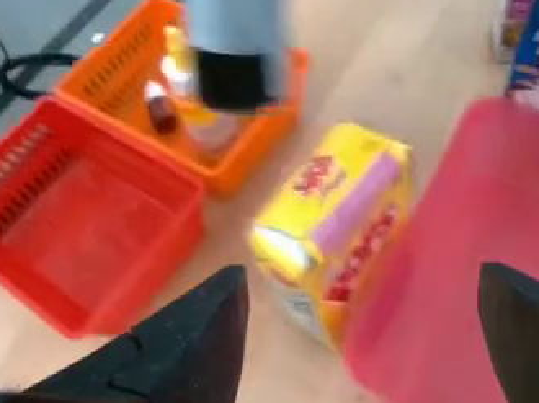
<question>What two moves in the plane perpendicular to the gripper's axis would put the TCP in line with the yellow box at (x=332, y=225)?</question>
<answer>Left by 0.1 in, down by 1.3 in.</answer>
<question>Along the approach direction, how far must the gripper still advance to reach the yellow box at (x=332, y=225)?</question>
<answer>Approximately 4.0 in.</answer>
